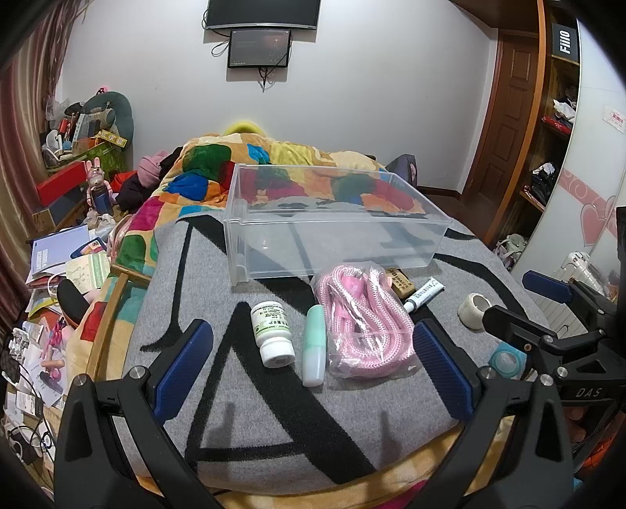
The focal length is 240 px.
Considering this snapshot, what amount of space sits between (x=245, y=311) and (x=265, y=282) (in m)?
0.042

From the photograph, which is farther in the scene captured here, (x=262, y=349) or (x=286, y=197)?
(x=286, y=197)

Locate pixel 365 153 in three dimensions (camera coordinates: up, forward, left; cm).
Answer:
(81.6, 182.4, -43.2)

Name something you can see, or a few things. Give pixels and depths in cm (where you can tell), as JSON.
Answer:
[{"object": "mint green tube", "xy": [315, 350], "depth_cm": 16.8}, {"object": "ointment tube", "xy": [424, 293], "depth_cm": 23.7}, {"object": "bagged pink rope", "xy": [366, 321]}, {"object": "clear plastic bin", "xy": [250, 219]}, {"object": "white pill bottle", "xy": [274, 333], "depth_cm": 17.0}, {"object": "white tape roll", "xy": [475, 311], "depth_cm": 20.7}]

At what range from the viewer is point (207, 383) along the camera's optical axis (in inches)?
5.92

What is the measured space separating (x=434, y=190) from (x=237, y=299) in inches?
97.01

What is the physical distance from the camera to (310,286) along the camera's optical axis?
0.249 meters

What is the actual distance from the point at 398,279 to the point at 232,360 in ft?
0.621

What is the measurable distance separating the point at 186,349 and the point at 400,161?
1.955 metres

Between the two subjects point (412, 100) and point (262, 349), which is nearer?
point (262, 349)

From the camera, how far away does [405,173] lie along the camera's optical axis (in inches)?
67.15

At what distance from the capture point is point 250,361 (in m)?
0.173

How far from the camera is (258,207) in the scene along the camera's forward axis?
353 mm

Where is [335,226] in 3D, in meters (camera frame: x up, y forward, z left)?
(0.025, 0.222, -0.021)

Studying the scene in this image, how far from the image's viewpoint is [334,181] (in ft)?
1.164

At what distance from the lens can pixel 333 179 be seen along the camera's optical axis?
0.354 metres

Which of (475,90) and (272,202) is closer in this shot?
(272,202)

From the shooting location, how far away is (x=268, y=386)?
0.158m
